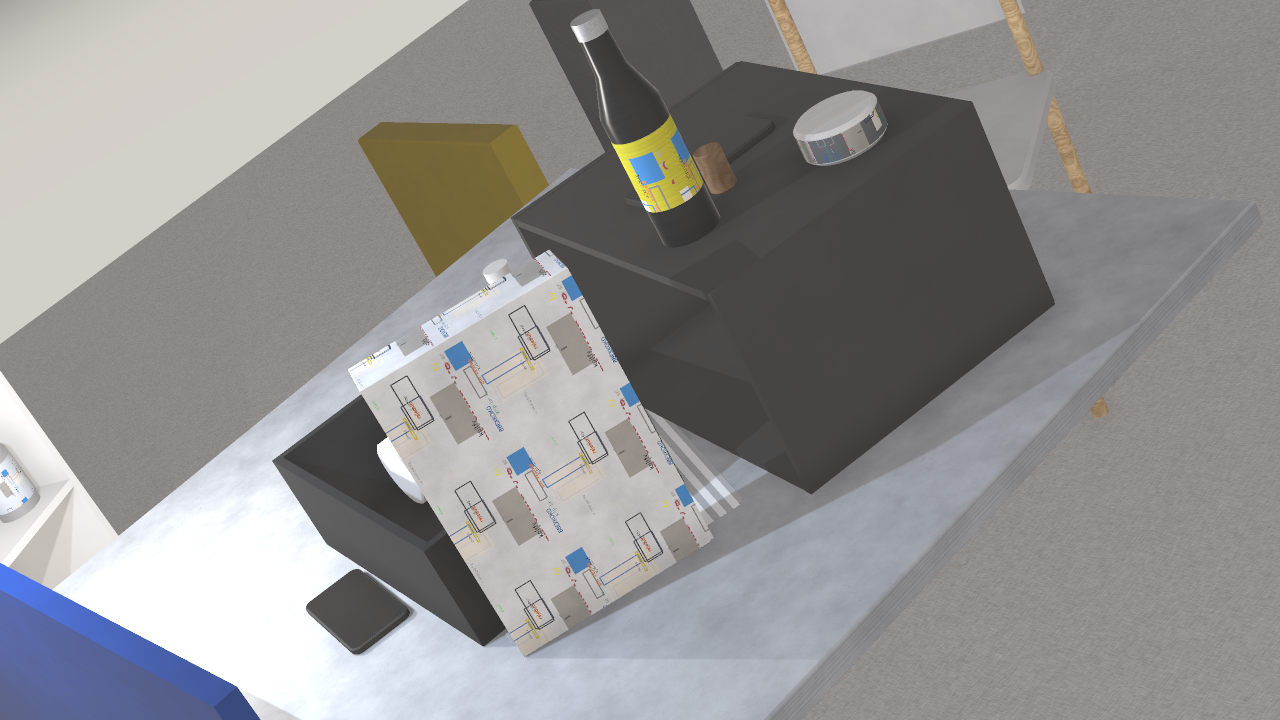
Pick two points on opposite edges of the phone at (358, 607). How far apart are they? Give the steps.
Physical size ≈ 7.2 cm
Opposite edges: (333, 636), (379, 586)
Size in pixels = √((379 − 333)² + (636 − 586)²) = 68 px
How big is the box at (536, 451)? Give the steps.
Physical size ≈ 32.0 cm
Opposite edges: (450, 308), (623, 595)
Size in pixels = √((623 − 450)² + (595 − 308)²) = 335 px
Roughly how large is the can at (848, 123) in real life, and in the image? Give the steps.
Physical size ≈ 8.4 cm
Opposite edges: (799, 147), (881, 109)
Size in pixels = √((881 − 799)² + (147 − 109)²) = 90 px
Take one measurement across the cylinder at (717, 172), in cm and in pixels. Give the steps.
Physical size ≈ 4.8 cm
Opposite edges: (703, 145), (726, 190)
Size in pixels = √((726 − 703)² + (190 − 145)²) = 51 px
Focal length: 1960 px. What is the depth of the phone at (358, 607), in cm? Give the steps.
Distance = focal length × physical size / size in pixels = 1960 × 7.2 / 68 = 207.5 cm
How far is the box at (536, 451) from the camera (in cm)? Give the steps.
Distance = focal length × physical size / size in pixels = 1960 × 32.0 / 335 = 187.2 cm
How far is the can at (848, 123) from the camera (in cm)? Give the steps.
Distance = focal length × physical size / size in pixels = 1960 × 8.4 / 90 = 182.9 cm
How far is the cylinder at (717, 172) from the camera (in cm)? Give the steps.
Distance = focal length × physical size / size in pixels = 1960 × 4.8 / 51 = 184.5 cm
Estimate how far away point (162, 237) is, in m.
6.438
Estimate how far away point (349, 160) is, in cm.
623.3
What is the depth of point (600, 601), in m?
1.820
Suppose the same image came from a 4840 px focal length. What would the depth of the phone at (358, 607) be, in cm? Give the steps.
Distance = focal length × physical size / size in pixels = 4840 × 7.2 / 68 = 512.5 cm
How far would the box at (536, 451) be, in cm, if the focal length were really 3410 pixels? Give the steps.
Distance = focal length × physical size / size in pixels = 3410 × 32.0 / 335 = 325.7 cm
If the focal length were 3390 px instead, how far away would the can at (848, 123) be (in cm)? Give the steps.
Distance = focal length × physical size / size in pixels = 3390 × 8.4 / 90 = 316.4 cm
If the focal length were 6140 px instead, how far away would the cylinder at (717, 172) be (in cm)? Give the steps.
Distance = focal length × physical size / size in pixels = 6140 × 4.8 / 51 = 577.9 cm
